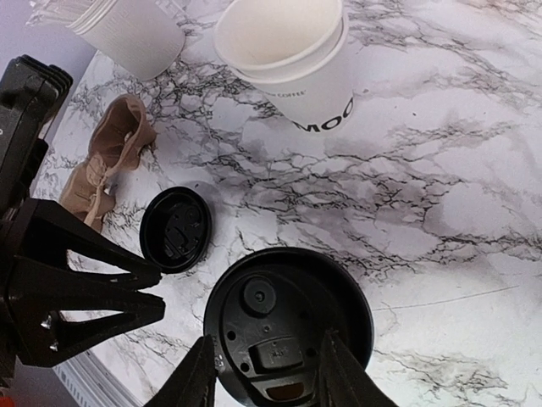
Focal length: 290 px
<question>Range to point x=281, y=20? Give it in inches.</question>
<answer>It's roughly 7.5 inches from the lens.</answer>
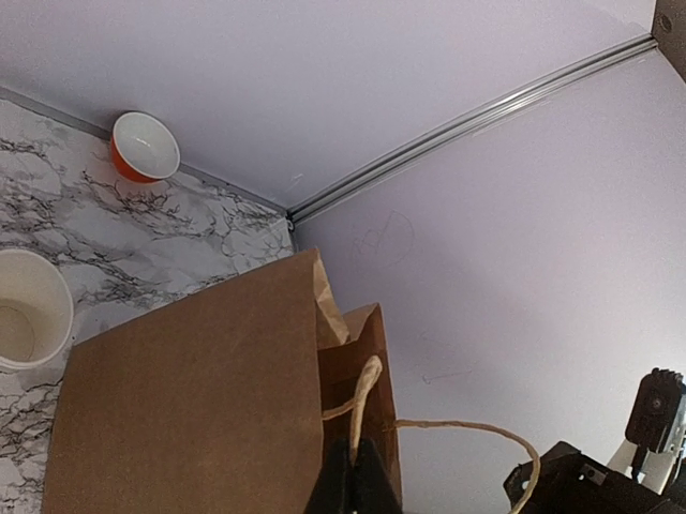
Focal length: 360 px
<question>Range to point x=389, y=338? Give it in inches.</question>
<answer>It's roughly 27.9 inches from the lens.</answer>
